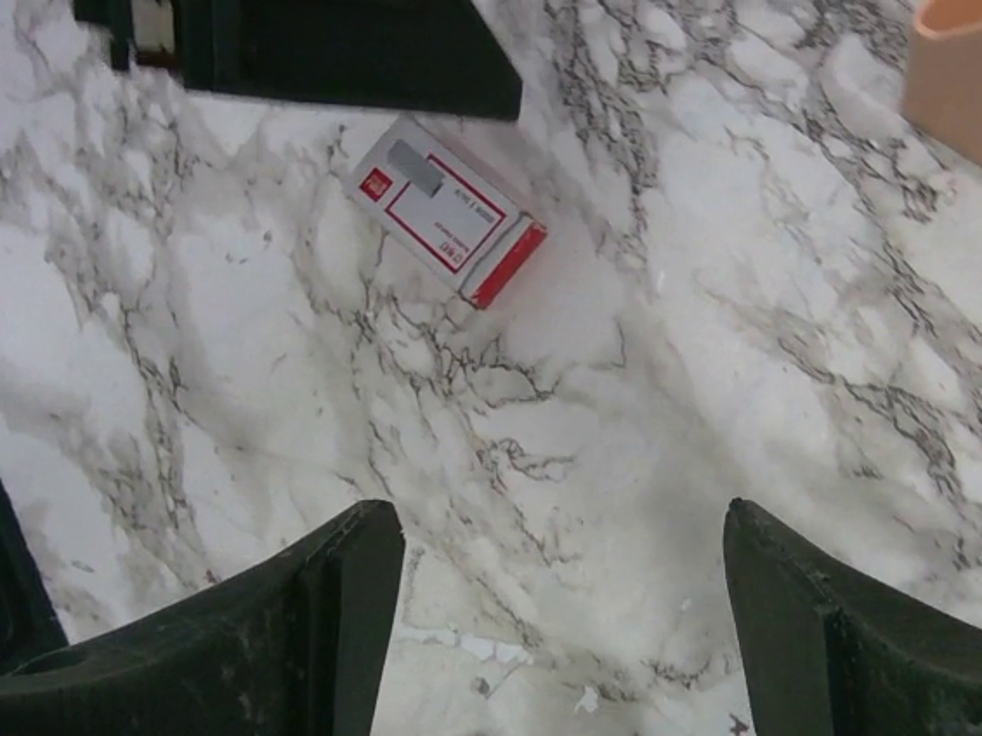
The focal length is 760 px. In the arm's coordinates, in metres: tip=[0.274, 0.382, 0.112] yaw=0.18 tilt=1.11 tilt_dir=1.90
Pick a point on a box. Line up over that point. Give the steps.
Box: at (441, 207)
Going straight down, the gripper lands at: (661, 542)
Error right in the image ≈ -0.069 m
Error up in the image ≈ 0.117 m
Image right, in the arm's axes = (cos(yaw), sin(yaw)) = (cos(0.18), sin(0.18)) = (0.984, 0.179)
Image up, in the arm's axes = (-sin(yaw), cos(yaw)) = (-0.179, 0.984)
Move = error right * image right + error up * image up = -0.069 * (0.984, 0.179) + 0.117 * (-0.179, 0.984) = (-0.089, 0.103) m
Goal = tip + move = (0.274, 0.382) + (-0.089, 0.103) = (0.185, 0.485) m
Distance to move = sqrt((-0.089)^2 + 0.103^2) = 0.136 m
Lined up before moving (within 0.02 m)? 0.136 >= 0.02, so no
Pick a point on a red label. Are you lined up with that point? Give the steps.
Red label: at (373, 186)
Going straight down, the gripper lands at: (661, 542)
Error right in the image ≈ -0.097 m
Error up in the image ≈ 0.130 m
Image right, in the arm's axes = (cos(yaw), sin(yaw)) = (cos(0.18), sin(0.18)) = (0.984, 0.179)
Image up, in the arm's axes = (-sin(yaw), cos(yaw)) = (-0.179, 0.984)
Move = error right * image right + error up * image up = -0.097 * (0.984, 0.179) + 0.130 * (-0.179, 0.984) = (-0.119, 0.111) m
Goal = tip + move = (0.274, 0.382) + (-0.119, 0.111) = (0.155, 0.493) m
Distance to move = sqrt((-0.119)^2 + 0.111^2) = 0.163 m
Lined up (within 0.02 m)? 0.163 >= 0.02, so no
